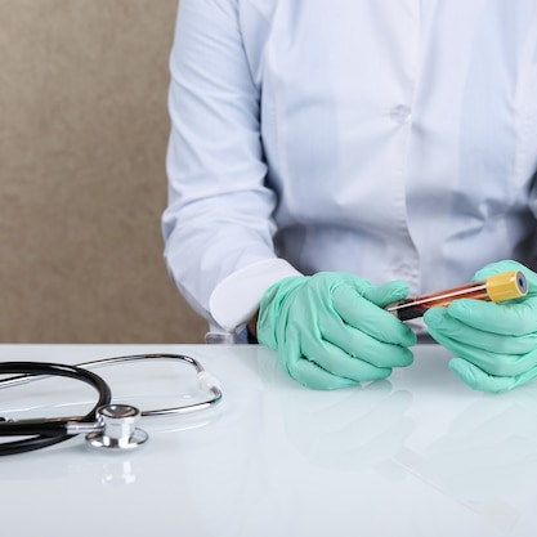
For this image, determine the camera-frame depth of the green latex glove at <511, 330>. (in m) 1.10 m
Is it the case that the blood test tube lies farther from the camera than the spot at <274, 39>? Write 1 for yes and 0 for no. 0
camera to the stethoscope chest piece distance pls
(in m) 0.93 m
